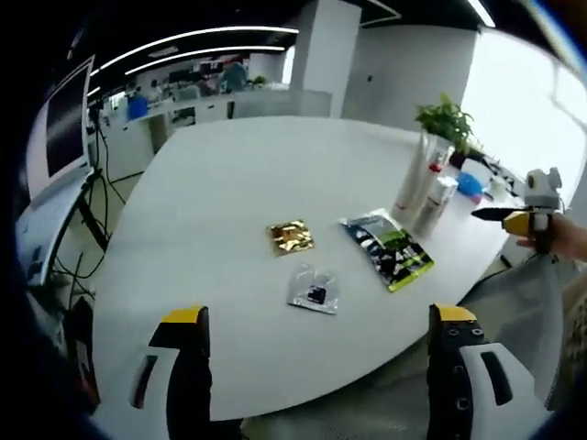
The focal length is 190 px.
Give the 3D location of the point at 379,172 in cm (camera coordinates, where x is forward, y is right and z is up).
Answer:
(54.7, 20.0, 15.8)

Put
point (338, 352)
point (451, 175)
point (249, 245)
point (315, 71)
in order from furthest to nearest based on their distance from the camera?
point (315, 71) > point (451, 175) > point (249, 245) > point (338, 352)

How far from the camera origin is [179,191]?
1.184ft

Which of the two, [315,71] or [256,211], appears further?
[315,71]

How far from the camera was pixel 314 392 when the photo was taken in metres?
0.144

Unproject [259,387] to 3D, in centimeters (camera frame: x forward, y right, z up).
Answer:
(14.1, -5.5, -16.5)

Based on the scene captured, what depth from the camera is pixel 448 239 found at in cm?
35.3

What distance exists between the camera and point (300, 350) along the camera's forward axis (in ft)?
0.591

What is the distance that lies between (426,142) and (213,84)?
447.8cm

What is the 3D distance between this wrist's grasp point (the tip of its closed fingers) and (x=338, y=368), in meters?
0.117

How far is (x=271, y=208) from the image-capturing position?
13.88 inches

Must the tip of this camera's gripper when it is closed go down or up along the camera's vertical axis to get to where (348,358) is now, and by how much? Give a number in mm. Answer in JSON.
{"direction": "down", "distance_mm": 98}

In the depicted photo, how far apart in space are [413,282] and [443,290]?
2.48 inches

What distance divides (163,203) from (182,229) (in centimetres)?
11.8

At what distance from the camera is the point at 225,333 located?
0.180 metres

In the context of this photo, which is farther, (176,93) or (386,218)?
(176,93)

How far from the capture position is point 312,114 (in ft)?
5.910

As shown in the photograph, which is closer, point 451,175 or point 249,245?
point 249,245

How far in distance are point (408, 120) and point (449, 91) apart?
0.806 metres

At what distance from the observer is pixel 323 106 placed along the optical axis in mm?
1785

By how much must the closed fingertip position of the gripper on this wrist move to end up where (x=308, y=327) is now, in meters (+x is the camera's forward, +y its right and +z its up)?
(0.078, -0.002, -0.068)

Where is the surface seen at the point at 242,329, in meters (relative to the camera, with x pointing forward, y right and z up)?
(0.188, -0.080, -0.118)

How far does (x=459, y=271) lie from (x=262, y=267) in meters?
0.354

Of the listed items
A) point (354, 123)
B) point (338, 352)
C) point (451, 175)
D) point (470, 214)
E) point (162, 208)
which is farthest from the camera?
point (354, 123)

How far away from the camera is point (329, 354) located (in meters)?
0.180

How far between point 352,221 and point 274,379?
11.10 inches

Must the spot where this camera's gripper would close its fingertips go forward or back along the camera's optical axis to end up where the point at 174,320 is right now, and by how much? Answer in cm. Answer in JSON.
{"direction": "back", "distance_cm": 4.9}
